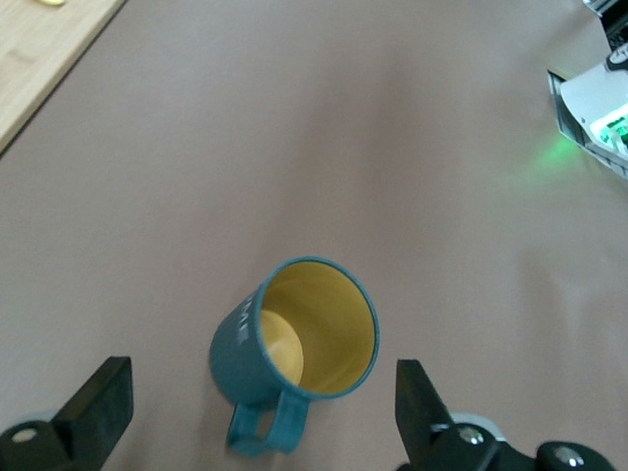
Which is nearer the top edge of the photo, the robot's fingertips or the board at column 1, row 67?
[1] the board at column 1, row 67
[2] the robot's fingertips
[1]
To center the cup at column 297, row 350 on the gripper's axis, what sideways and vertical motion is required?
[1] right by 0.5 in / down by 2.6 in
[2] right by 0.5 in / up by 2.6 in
[1]
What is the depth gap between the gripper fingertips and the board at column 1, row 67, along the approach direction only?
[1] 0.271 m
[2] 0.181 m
[2]
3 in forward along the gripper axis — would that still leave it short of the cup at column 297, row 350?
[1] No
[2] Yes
[2]
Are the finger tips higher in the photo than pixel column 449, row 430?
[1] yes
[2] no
[1]
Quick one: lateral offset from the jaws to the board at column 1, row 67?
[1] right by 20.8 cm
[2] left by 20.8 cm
[2]
